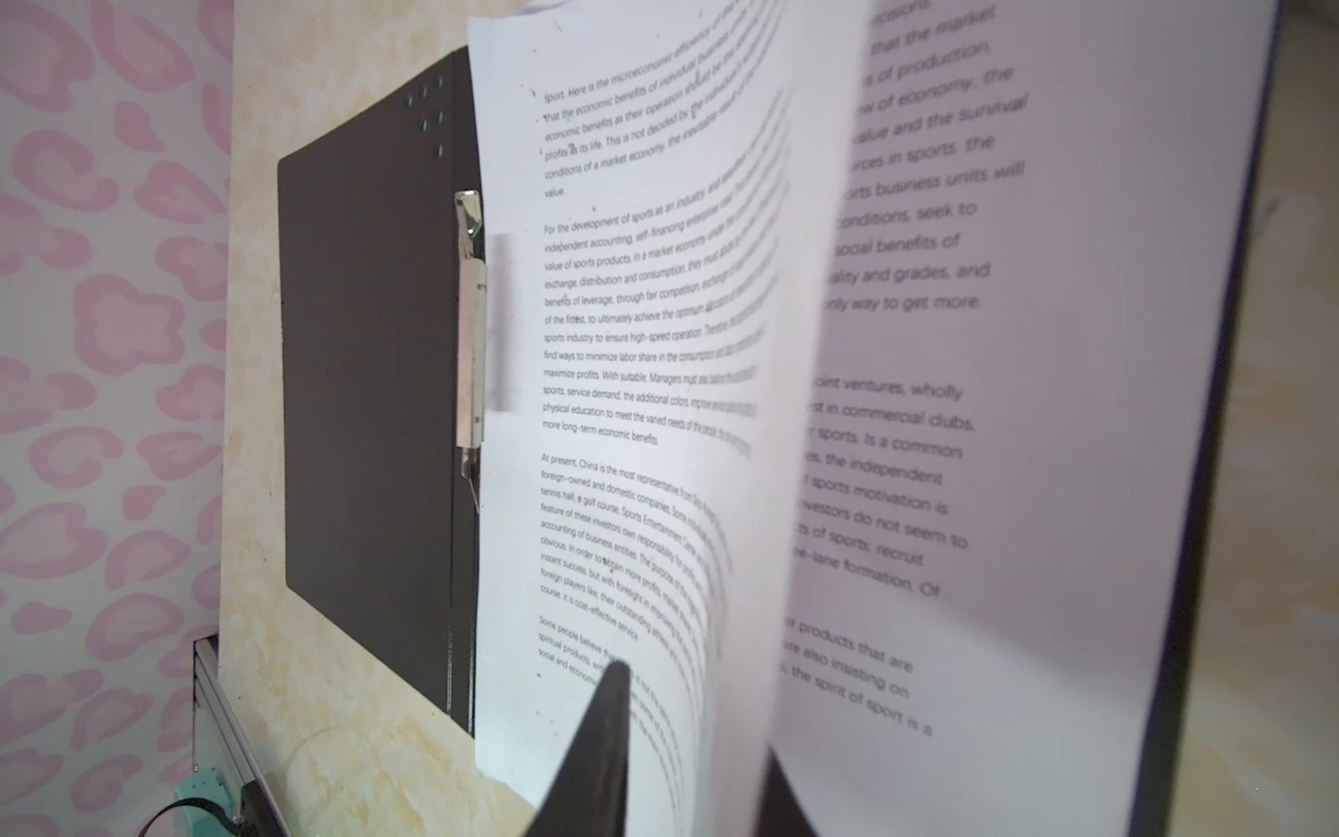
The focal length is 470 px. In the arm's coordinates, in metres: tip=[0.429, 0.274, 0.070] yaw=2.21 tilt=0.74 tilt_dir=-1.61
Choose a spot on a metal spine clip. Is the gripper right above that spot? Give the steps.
Metal spine clip: pixel (467, 199)
Going straight down, the gripper lands at: (764, 600)
Gap right in the picture: about -0.132 m
Gap up in the picture: about 0.136 m
Picture right, in the arm's axes = (cos(yaw), sin(yaw)) = (cos(2.21), sin(2.21)) = (-0.597, 0.803)
Picture up, in the arm's axes = (-sin(yaw), cos(yaw)) = (-0.803, -0.597)
Move = gap right * picture right + gap up * picture up = -0.132 * (-0.597, 0.803) + 0.136 * (-0.803, -0.597) = (-0.030, -0.187) m
Target = tip + move = (0.429, 0.274) + (-0.030, -0.187) = (0.399, 0.087) m
Length of the move = sqrt((-0.030)^2 + (-0.187)^2) = 0.189 m
Lined up (within 0.02 m)? 0.189 >= 0.02, so no
